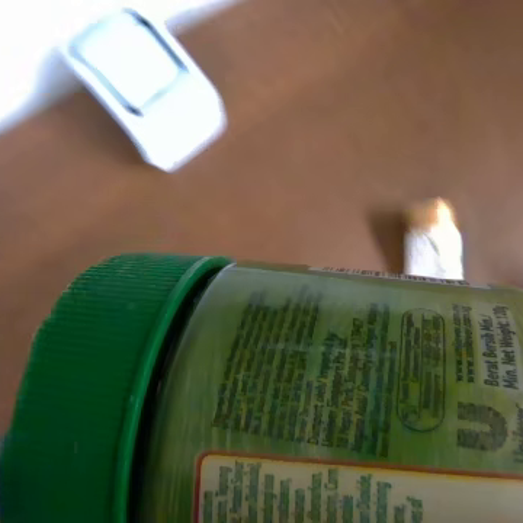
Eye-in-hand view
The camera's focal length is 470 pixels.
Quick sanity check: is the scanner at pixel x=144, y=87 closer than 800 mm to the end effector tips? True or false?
true
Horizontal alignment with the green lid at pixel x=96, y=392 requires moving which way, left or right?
left
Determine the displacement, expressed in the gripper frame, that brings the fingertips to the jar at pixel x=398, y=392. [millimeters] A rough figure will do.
17 right, then 26 up, then 18 back
